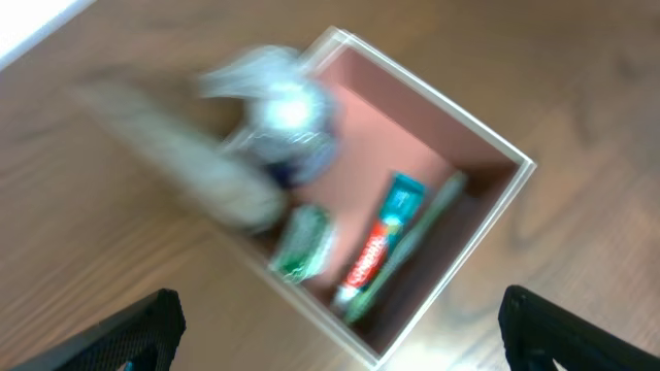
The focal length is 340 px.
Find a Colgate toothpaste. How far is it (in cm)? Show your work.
Pixel: (404, 197)
Endpoints: (354, 296), (412, 179)
Span in pixels = √((412 - 354)² + (296 - 179)²) = 131 px
Actual span ≈ 12.5 cm
Depth = focal length × actual span / span in pixels = 340 × 12.5 / 131 = 32.4 cm
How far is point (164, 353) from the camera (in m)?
0.086
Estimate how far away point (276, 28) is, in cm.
39.9
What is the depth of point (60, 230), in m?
0.346
